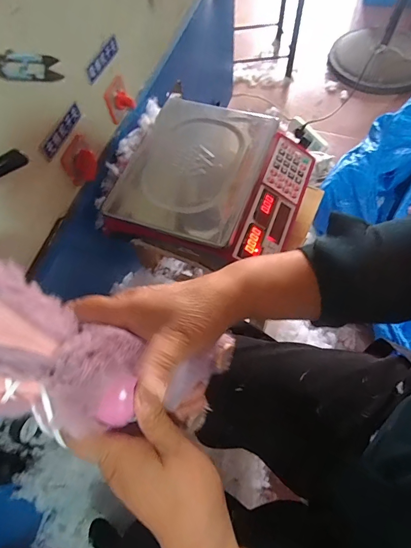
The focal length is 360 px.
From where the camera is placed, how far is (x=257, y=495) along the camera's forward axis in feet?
2.574

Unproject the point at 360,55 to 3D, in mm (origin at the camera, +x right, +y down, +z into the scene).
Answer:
(651, -913, 1507)

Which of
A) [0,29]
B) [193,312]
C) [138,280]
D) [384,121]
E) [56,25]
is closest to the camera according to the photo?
[193,312]

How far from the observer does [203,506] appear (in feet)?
0.754

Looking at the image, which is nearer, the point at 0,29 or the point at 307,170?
the point at 0,29

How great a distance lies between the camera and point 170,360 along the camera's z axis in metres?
0.223

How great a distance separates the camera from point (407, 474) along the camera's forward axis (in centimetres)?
20.1

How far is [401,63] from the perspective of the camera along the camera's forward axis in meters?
1.498

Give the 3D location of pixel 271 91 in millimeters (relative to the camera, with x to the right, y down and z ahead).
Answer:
(274, -750, 1488)

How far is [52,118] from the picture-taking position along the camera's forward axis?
0.526 meters

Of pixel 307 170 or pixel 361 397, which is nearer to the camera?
pixel 361 397

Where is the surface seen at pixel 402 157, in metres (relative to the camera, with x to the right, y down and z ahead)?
(0.658, -0.388, 1.186)

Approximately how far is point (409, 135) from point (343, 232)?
112.5 cm

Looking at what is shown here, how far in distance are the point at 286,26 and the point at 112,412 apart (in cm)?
172.5

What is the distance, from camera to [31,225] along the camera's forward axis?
1.742 ft

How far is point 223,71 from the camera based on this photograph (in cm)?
138.0

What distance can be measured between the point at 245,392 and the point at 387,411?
6.39 inches

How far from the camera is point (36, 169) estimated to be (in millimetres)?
527

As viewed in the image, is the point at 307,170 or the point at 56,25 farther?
the point at 307,170

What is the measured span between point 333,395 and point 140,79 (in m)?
0.655

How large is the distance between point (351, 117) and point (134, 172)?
111.7cm

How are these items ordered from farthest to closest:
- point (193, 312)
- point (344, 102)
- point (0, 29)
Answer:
point (344, 102) → point (0, 29) → point (193, 312)

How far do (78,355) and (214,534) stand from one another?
0.146m
